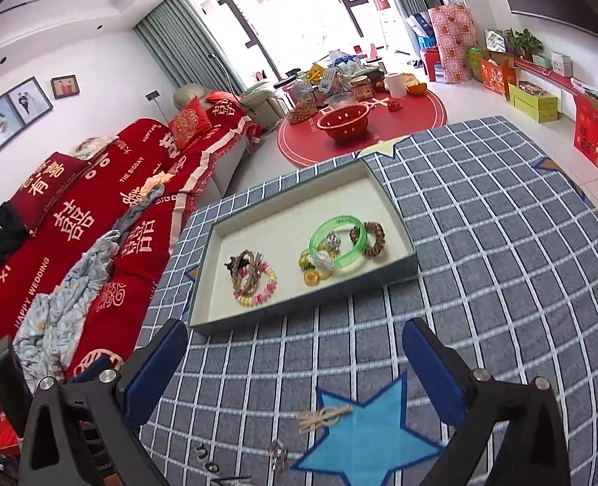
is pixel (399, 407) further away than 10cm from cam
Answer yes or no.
Yes.
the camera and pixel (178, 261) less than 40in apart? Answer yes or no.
Yes.
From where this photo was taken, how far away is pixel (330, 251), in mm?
Approx. 315mm.
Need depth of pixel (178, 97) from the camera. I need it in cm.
Approx. 216.9cm.
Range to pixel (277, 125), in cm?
Approx. 247.3cm.
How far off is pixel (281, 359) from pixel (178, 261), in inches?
Approx. 13.7in.
